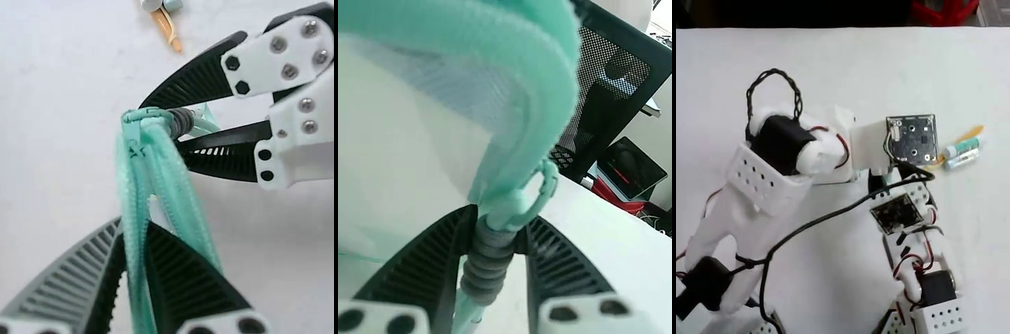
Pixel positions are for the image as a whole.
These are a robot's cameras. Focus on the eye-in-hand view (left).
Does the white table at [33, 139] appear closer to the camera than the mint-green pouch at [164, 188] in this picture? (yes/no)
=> no
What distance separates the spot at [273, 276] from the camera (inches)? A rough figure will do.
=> 11 inches from the camera.
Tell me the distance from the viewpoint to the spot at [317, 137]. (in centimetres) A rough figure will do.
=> About 13 centimetres.
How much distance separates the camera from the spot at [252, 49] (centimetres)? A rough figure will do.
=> 13 centimetres or so.
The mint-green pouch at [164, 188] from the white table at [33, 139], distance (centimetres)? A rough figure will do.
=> About 31 centimetres, straight-line.
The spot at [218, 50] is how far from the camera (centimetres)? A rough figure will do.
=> The spot at [218, 50] sits about 14 centimetres away.
